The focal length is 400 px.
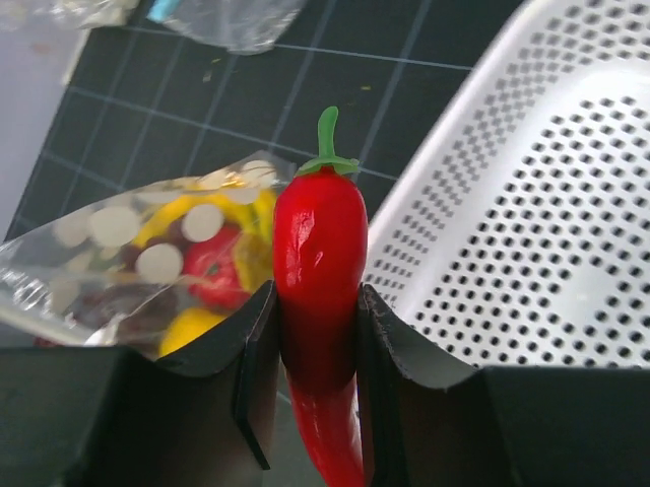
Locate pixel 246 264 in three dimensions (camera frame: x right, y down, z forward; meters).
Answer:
(-0.064, 0.017, 0.315)

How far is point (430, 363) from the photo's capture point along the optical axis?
0.243 feet

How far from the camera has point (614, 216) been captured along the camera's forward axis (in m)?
0.26

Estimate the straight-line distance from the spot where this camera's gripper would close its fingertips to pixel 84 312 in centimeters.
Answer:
16.1

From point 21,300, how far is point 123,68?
449 millimetres

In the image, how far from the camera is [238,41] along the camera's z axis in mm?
438

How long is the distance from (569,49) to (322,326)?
10.43 inches

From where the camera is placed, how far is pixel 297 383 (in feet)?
0.44

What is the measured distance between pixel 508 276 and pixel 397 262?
82 mm

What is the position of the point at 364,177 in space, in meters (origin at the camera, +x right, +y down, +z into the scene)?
(0.034, -0.059, 0.358)

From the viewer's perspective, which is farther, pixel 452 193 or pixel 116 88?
pixel 116 88

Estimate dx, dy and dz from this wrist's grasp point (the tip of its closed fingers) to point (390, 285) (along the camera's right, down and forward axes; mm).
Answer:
(50, 13, 142)

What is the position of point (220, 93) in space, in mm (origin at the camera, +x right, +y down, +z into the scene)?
(-122, -173, 459)

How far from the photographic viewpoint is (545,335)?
0.27 m

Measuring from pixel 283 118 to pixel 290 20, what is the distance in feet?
0.35

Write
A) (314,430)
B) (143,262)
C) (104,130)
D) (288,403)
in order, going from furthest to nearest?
(104,130) > (288,403) > (143,262) > (314,430)

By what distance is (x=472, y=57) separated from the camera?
333mm

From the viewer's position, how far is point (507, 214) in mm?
298

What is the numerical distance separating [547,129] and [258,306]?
277 mm

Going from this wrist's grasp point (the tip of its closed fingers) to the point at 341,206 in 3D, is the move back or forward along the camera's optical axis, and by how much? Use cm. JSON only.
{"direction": "back", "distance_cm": 3.3}

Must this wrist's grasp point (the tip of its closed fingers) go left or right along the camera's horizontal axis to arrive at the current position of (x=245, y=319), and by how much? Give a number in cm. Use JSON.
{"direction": "left", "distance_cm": 1.8}

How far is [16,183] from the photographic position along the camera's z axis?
637mm

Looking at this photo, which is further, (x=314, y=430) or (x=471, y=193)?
(x=471, y=193)

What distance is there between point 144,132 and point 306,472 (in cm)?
43.6

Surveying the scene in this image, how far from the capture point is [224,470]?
0.07 m

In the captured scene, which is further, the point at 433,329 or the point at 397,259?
the point at 433,329

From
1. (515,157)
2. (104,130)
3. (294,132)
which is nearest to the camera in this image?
(515,157)
